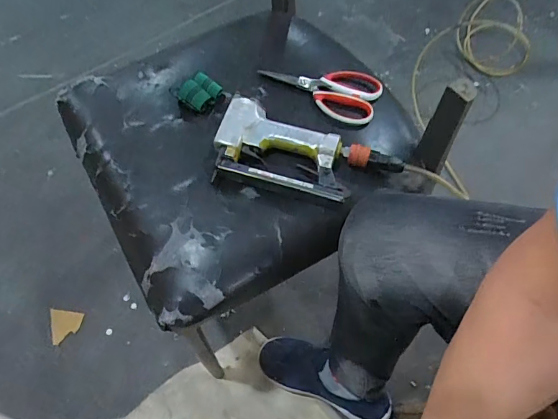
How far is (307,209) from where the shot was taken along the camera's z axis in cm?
54.0

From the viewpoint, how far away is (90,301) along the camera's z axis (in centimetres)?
94.7

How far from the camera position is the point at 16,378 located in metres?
0.869

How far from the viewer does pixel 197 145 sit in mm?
581

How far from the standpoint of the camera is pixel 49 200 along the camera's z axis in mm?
1092

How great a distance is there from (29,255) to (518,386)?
3.418 feet

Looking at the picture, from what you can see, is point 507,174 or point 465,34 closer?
point 507,174

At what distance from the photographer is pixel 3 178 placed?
1.128 meters

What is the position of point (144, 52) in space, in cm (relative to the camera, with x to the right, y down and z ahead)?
(-50.8, -59.2, 153.0)

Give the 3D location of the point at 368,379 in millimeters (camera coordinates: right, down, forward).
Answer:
(145, 276, 658)

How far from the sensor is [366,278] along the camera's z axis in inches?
17.62

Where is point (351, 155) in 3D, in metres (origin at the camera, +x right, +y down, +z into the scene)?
(0.098, -0.073, 0.550)

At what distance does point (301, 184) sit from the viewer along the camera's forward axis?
0.534 m

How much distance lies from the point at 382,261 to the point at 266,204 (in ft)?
0.595

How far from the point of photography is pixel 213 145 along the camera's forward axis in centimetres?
56.6

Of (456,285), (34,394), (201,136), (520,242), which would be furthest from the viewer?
(34,394)

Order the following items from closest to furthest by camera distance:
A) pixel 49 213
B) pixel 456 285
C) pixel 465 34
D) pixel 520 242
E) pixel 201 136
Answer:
pixel 520 242 → pixel 456 285 → pixel 201 136 → pixel 49 213 → pixel 465 34

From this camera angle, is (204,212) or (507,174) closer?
(204,212)

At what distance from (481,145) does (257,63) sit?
2.093 ft

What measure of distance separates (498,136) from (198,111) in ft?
2.766

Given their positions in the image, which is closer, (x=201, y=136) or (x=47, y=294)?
(x=201, y=136)

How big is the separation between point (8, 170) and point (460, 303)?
1.198 meters

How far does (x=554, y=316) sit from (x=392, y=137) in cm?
34.8
